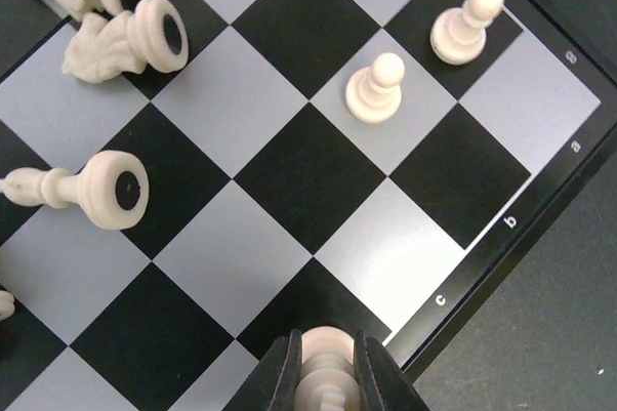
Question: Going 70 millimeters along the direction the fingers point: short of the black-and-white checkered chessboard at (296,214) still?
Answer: No

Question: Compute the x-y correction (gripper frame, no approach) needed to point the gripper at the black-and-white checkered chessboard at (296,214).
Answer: 10 millimeters left, 23 millimeters up

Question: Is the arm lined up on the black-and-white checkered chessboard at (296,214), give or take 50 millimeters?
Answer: Yes

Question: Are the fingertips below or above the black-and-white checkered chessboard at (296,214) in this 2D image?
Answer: Below

